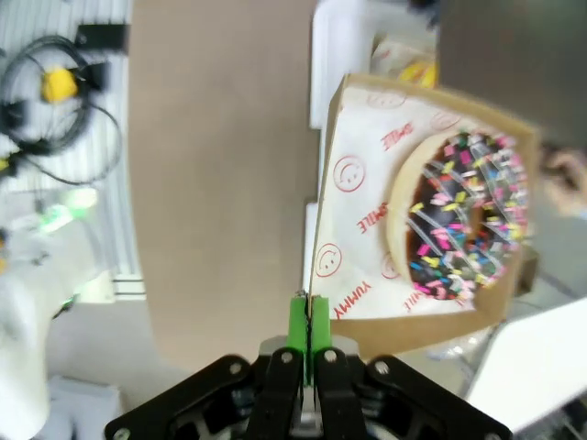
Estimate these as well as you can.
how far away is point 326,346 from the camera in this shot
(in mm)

Approximately 108 millimeters.

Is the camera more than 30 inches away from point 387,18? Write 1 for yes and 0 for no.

0

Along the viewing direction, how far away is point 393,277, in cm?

Maybe 17.2 centimeters.

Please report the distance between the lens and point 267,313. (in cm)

51.4 centimeters or so.

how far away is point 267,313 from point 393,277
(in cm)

Around 37.1 centimeters, point to point.

